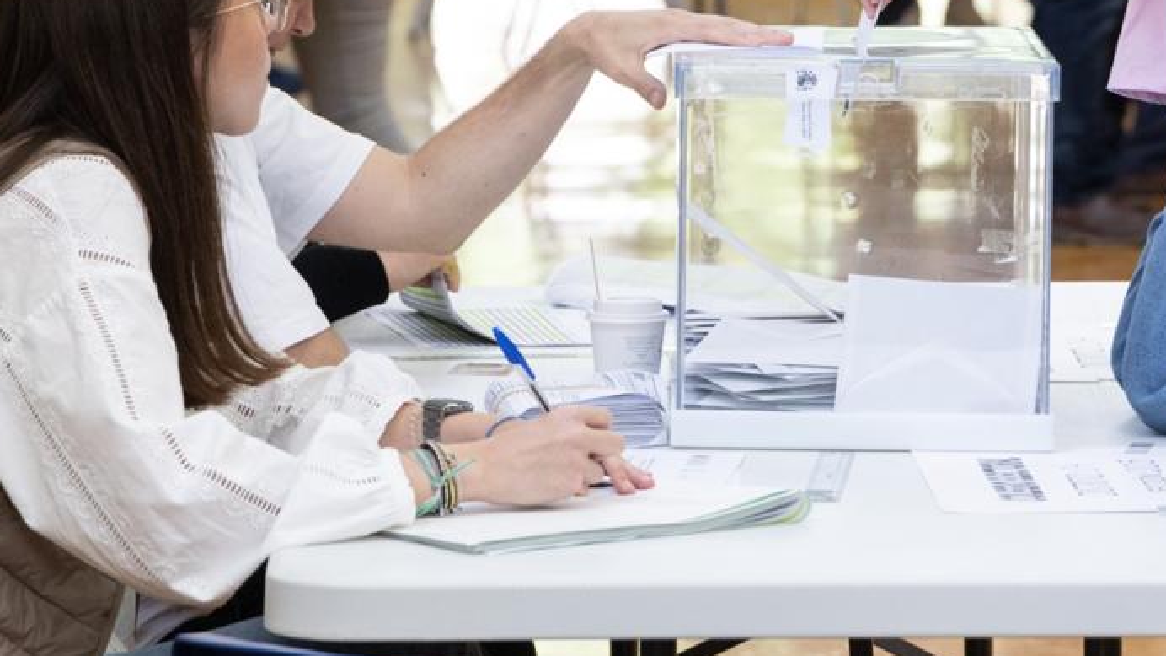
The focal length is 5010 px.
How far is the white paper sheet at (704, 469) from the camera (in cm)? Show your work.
Edge pixels: (628, 451), (764, 484)
True span ≈ 13.2 cm
Span in the image = sqrt((764 - 628)^2 + (484 - 451)^2) = 140 px
Depth = focal length * true span / span in the image = 5010 * 13.2 / 140 = 472.4 cm
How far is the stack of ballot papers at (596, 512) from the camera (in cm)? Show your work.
Edge pixels: (397, 539), (805, 494)
True span ≈ 37.0 cm
Span in the image = sqrt((805 - 397)^2 + (539 - 494)^2) = 410 px
Depth = focal length * true span / span in the image = 5010 * 37.0 / 410 = 452.1 cm
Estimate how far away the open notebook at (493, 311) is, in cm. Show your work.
Edge pixels: (405, 306), (586, 315)
True span ≈ 19.4 cm
Span in the image = sqrt((586 - 405)^2 + (315 - 306)^2) = 181 px
Depth = focal length * true span / span in the image = 5010 * 19.4 / 181 = 537.0 cm
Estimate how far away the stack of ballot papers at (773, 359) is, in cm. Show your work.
Edge pixels: (683, 365), (841, 364)
True span ≈ 15.4 cm
Span in the image = sqrt((841 - 683)^2 + (365 - 364)^2) = 158 px
Depth = focal length * true span / span in the image = 5010 * 15.4 / 158 = 488.3 cm
